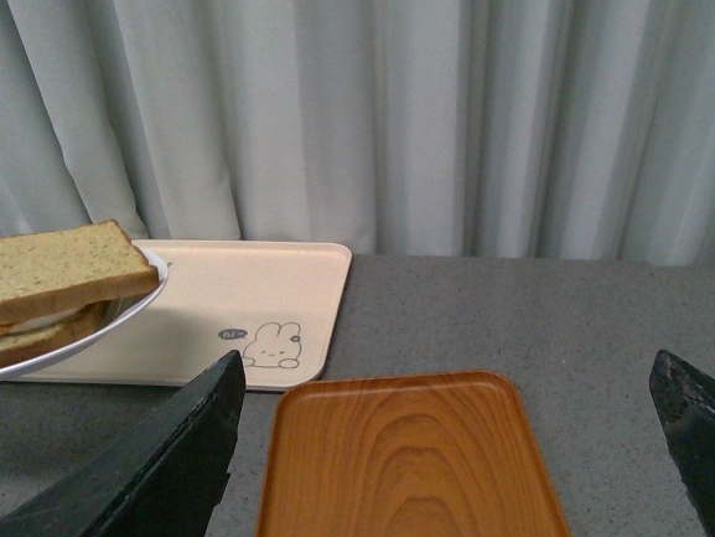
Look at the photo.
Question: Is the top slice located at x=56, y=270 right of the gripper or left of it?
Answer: left

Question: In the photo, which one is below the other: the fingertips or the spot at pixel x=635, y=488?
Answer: the spot at pixel x=635, y=488

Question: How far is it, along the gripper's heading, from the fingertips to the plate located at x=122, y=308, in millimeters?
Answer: 225

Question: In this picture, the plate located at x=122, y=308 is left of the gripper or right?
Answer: left

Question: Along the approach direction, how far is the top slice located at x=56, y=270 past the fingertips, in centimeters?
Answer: 22.4

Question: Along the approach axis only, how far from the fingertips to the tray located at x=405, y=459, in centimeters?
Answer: 18.8

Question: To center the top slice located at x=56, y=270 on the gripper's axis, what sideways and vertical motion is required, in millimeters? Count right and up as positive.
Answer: (-256, -120)

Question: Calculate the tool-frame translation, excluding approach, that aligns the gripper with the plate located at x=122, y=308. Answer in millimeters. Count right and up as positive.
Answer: (-218, -154)

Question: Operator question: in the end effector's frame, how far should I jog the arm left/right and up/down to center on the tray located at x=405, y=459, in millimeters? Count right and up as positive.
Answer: (-2, -279)

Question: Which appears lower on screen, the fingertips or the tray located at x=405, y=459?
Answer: the tray located at x=405, y=459

